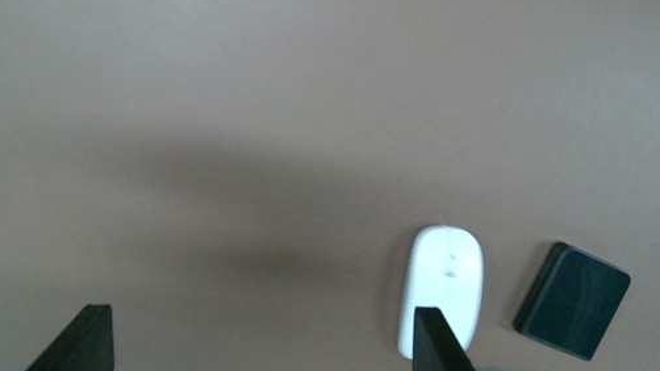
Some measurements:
**L/R offset to the white mouse at pixel (445, 274) from the tips in inches? Leave out the unit. Count right as positive.**
5.0

**Determine if the end effector, advanced 7 inches along its pointing direction, would still be short of the white mouse at pixel (445, 274).**
Yep

